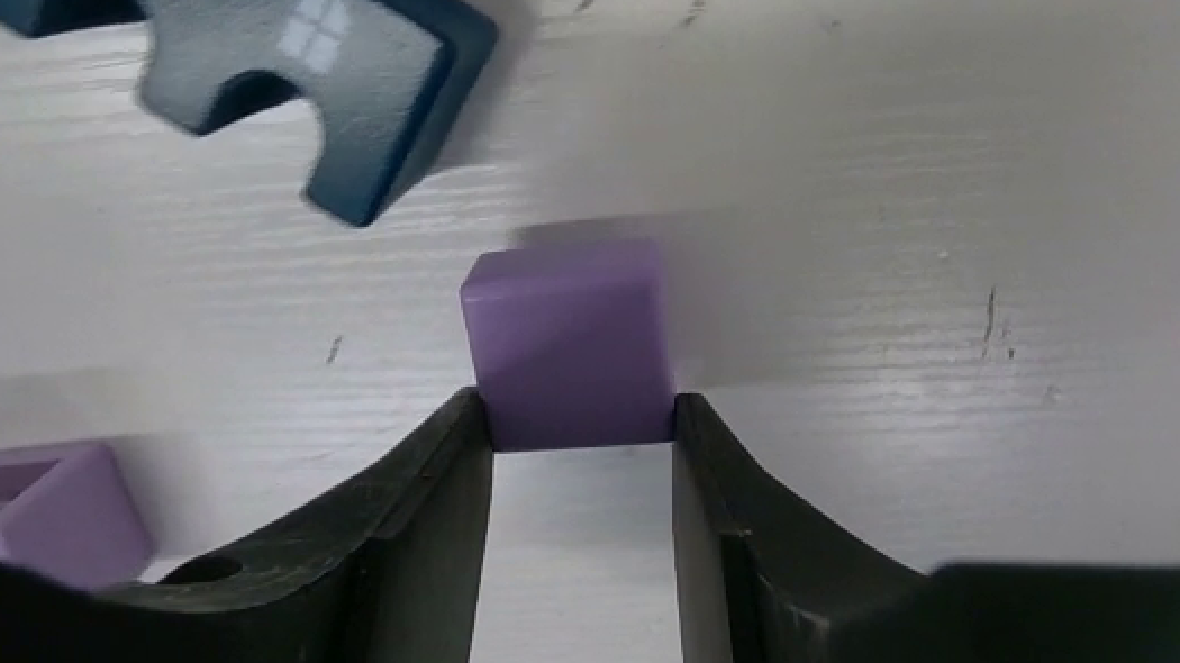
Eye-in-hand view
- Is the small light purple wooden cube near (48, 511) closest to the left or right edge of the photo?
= left
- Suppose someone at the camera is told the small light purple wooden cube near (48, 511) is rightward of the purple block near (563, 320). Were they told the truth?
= no
